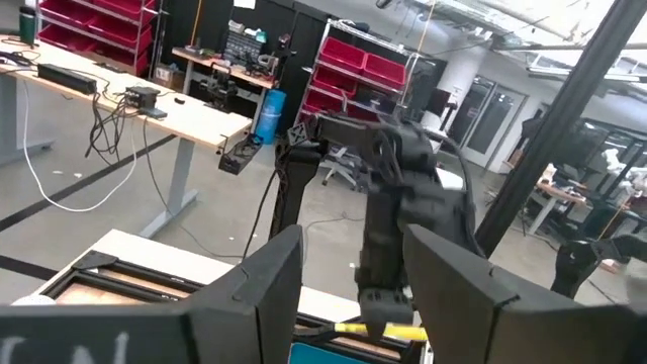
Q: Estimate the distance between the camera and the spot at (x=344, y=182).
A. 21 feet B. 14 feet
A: B
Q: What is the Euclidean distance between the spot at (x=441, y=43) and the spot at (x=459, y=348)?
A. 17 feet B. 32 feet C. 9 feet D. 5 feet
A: A
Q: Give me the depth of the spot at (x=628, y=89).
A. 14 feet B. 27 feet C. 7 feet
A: A
